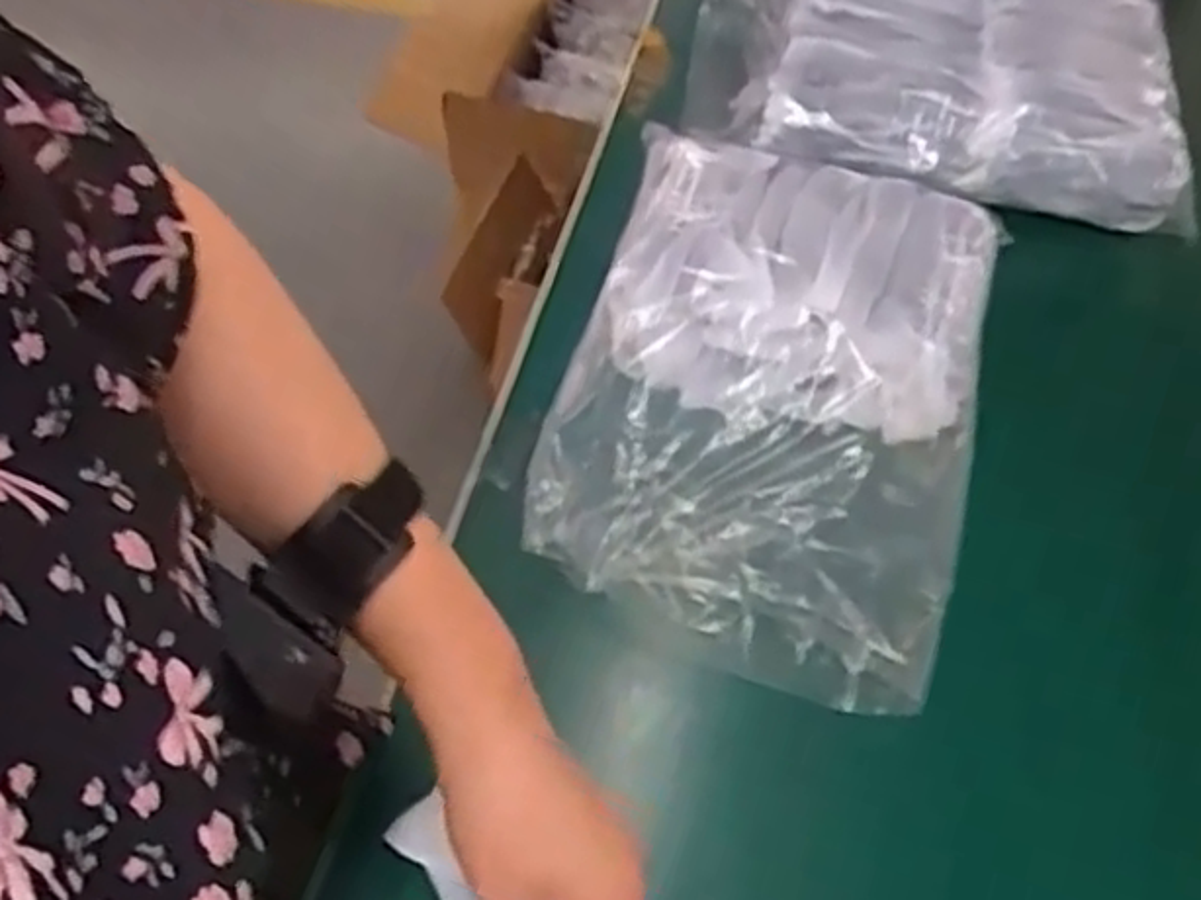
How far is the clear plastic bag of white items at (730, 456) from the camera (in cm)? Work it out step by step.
Edges: (827, 166), (715, 666)
Actual size ≈ 28.1 cm
Size in pixels = √((827 − 715)² + (666 − 166)²) = 512 px
Focal length ≈ 1200 px
Depth = focal length × actual size ÷ size in pixels = 1200 × 28.1 ÷ 512 = 65.9 cm
